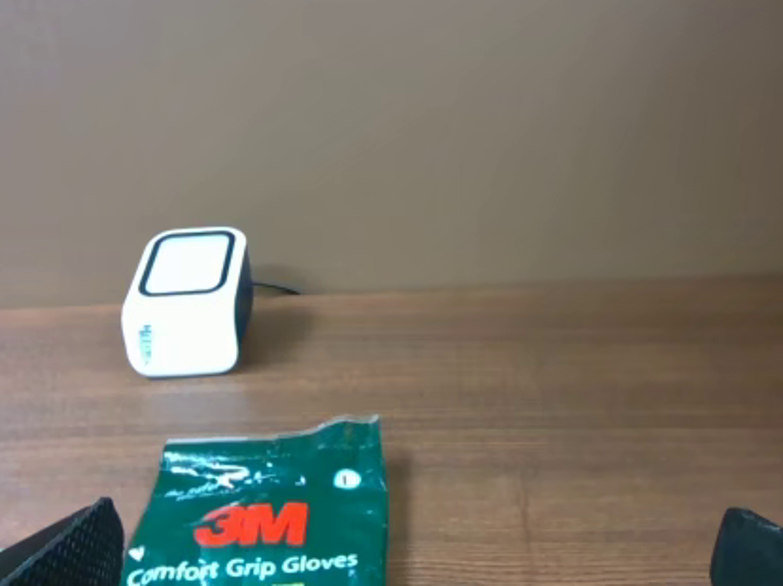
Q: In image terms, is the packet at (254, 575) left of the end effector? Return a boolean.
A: true
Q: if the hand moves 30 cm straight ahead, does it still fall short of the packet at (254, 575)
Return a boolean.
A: false
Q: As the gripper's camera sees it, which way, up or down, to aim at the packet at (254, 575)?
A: It's down.
